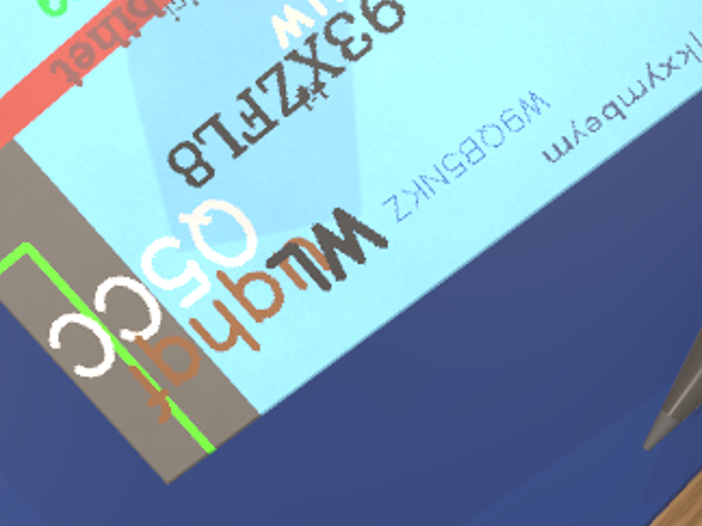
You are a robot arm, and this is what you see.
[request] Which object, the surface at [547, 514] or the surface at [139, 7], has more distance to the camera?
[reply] the surface at [547, 514]
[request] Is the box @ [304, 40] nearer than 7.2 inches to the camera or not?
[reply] no
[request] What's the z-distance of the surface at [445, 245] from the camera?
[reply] 12.8 inches
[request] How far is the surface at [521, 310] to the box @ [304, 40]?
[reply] 3.7 inches
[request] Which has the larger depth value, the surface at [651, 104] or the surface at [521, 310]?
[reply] the surface at [521, 310]
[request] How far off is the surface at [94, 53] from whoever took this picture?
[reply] 12.4 inches
